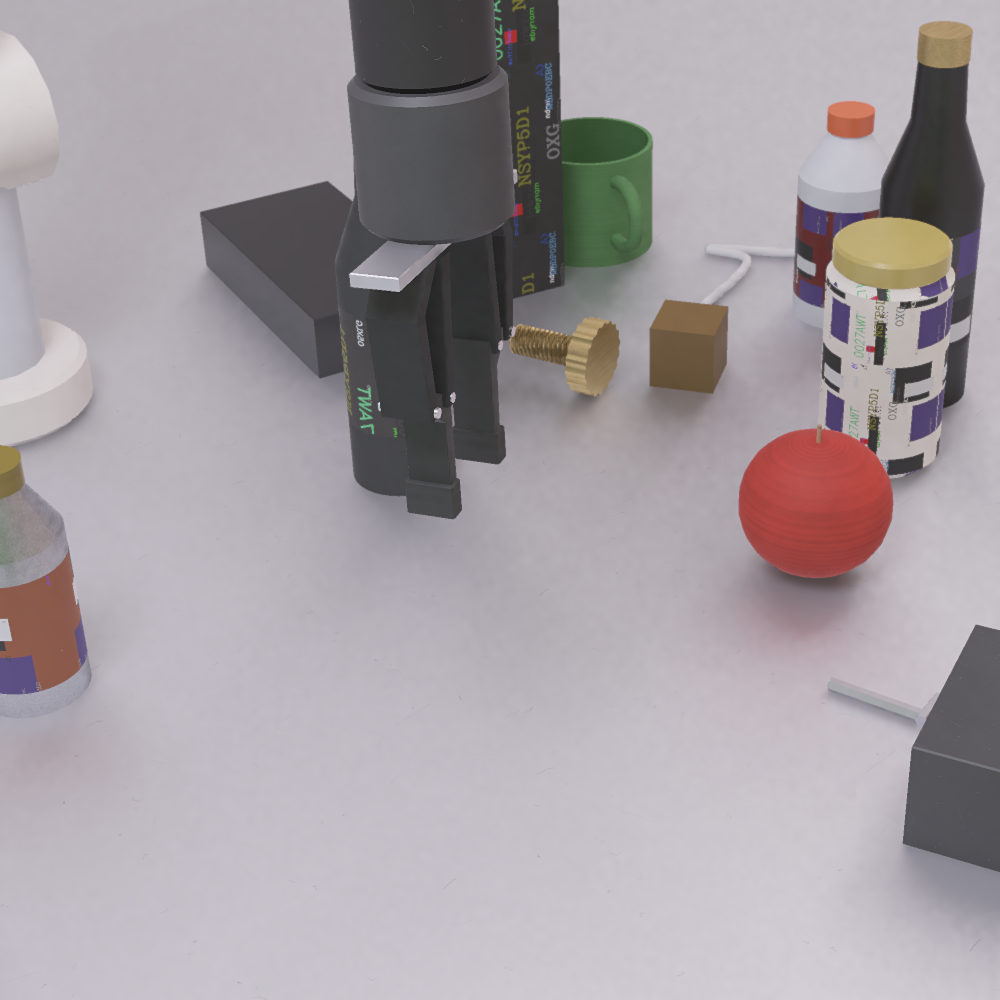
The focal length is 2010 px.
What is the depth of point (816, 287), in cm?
131.6
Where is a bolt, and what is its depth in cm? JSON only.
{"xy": [574, 352], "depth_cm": 123.7}
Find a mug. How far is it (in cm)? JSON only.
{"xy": [606, 191], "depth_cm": 138.9}
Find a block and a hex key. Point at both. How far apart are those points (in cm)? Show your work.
Block: at (688, 346), depth: about 124.7 cm
Hex key: at (882, 701), depth: about 98.4 cm
Offset in the image plane: about 20.7 cm
Depth offset = 124.7 - 98.4 = 26.3 cm
Distance = sqrt(offset in the image plane^2 + depth offset^2) = sqrt(20.7^2 + 26.3^2) = 33.5 cm
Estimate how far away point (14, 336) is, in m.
1.23
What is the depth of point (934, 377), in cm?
113.5
